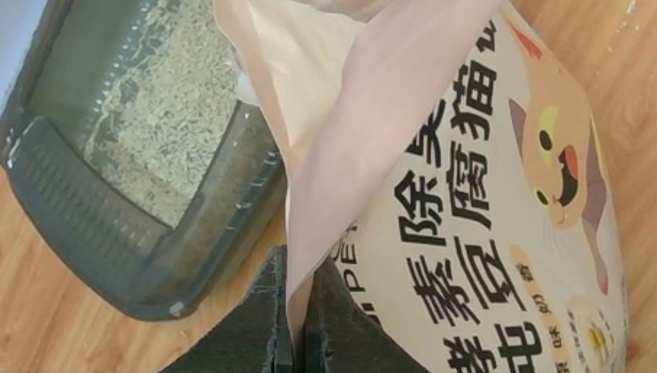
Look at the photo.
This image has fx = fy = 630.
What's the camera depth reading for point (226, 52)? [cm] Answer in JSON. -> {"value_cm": 49.3}
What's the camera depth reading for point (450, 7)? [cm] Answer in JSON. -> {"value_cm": 12.1}
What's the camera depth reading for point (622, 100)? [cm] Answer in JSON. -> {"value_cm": 36.8}
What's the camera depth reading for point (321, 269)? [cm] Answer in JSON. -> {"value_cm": 13.6}
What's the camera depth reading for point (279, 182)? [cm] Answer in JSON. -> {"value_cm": 40.6}
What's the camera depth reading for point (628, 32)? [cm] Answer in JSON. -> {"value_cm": 37.2}
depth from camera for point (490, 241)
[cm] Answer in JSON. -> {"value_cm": 21.2}
